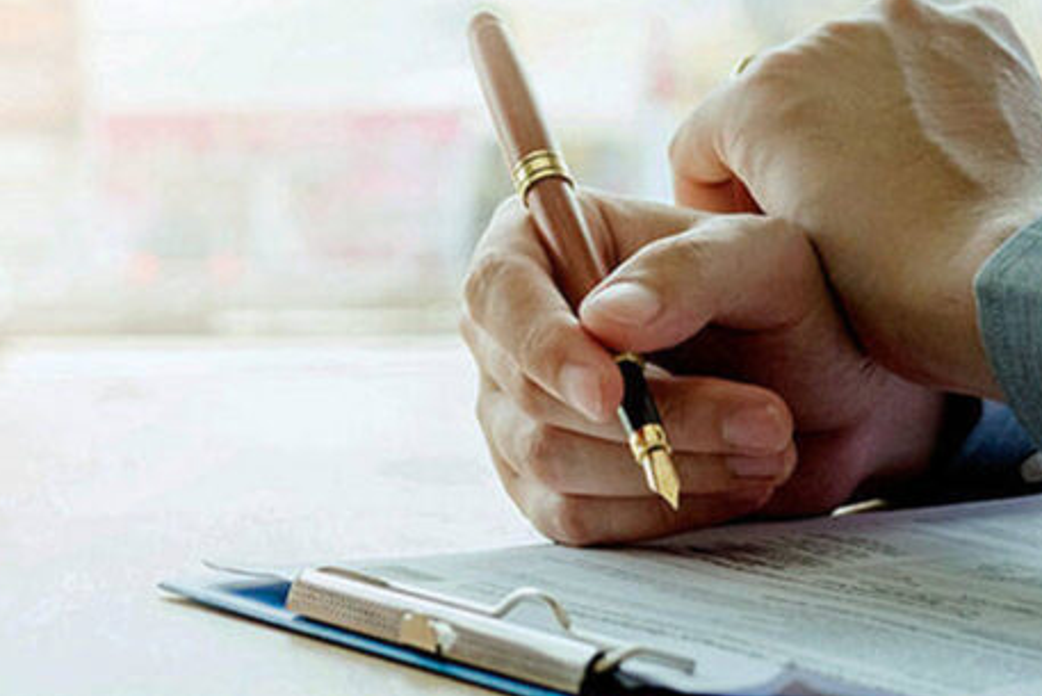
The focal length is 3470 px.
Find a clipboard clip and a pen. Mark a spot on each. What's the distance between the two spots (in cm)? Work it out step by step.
Clipboard clip: pixel (470, 630), depth ≈ 75.8 cm
Pen: pixel (566, 231), depth ≈ 95.4 cm
Offset in the image plane ≈ 9.4 cm
Depth offset = 95.4 - 75.8 = 19.6 cm
Straight-line distance = sqrt(offset in the image plane^2 + depth offset^2) = sqrt(9.4^2 + 19.6^2) = 21.7 cm
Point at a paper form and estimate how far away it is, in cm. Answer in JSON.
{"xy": [920, 610], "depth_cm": 79.8}
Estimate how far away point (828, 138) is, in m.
0.951
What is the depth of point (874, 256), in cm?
91.7
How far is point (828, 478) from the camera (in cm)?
95.3
